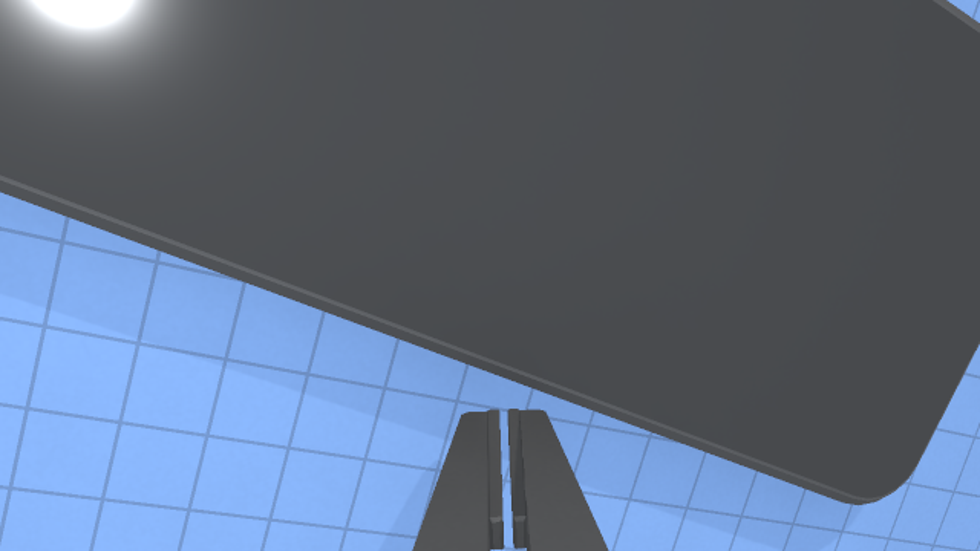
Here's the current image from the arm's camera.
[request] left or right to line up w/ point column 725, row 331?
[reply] right
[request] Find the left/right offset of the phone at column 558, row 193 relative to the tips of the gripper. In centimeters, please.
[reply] right 0.7 centimetres
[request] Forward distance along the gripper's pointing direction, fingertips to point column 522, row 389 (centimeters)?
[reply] 0.7 centimetres
